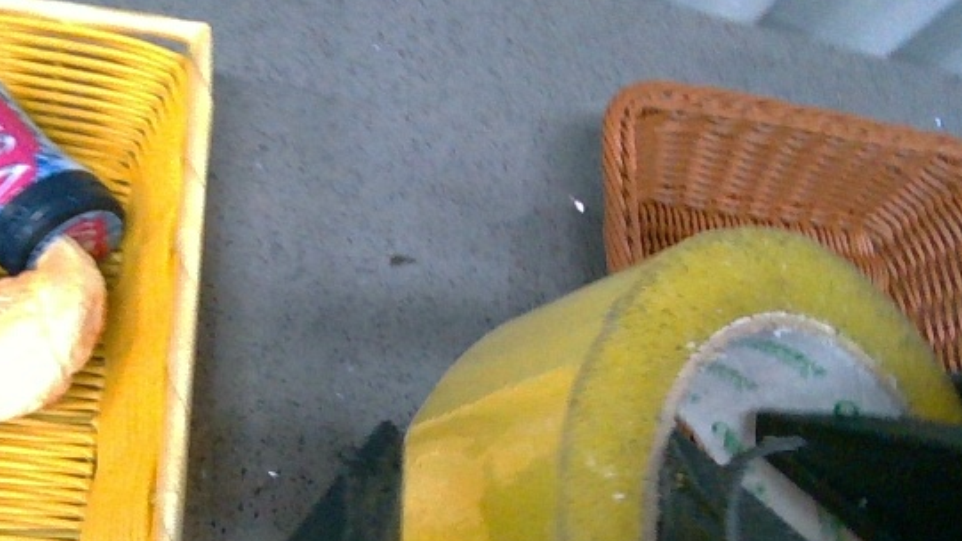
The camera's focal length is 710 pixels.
Compute the lateral displacement of the tape seen at 504,484 from the center of the fingertips. In inches, please. Probably 0.1 inches to the left.
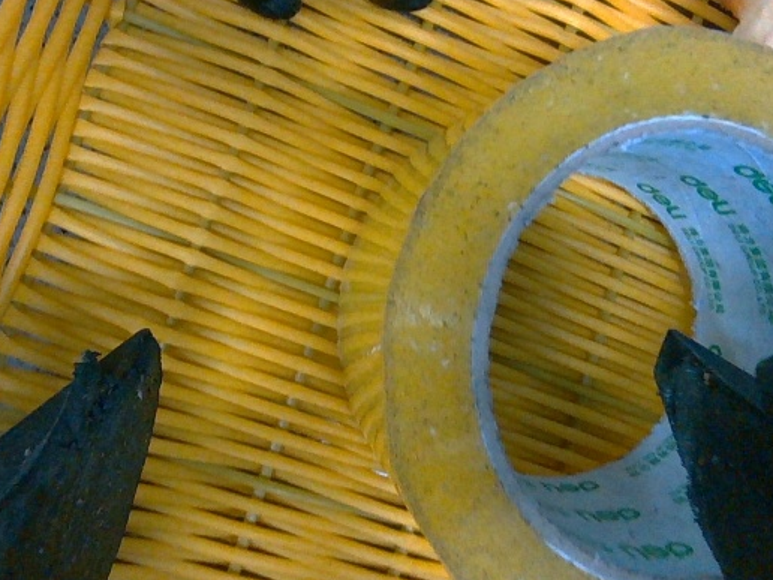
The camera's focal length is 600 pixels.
Compute the lateral displacement of the tape seen at 469,174 from the center of the fingertips. In inches, please. Probably 0.3 inches to the right.
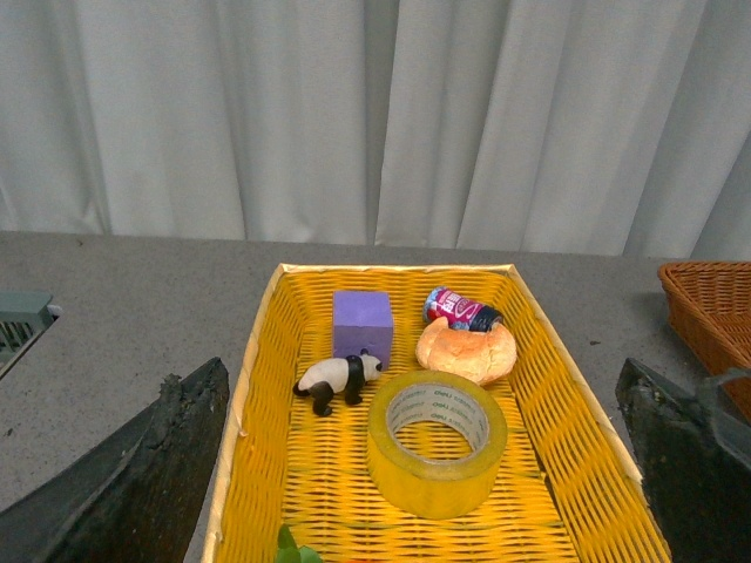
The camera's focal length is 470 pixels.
Compute the lateral displacement of the tape seen at 434,481 from the center of the fingertips. In inches, please. Probably 1.3 inches to the right.
